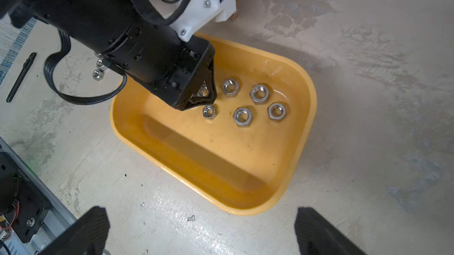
**Question:** How far must the jaws travel forward to reach the level of the nut at (243, 115)? [centimetres]
**Answer:** 18.7

**Question:** What's the left-right separation from the fingertips to the nut at (243, 115)? [centimetres]
**Answer:** right: 5.8

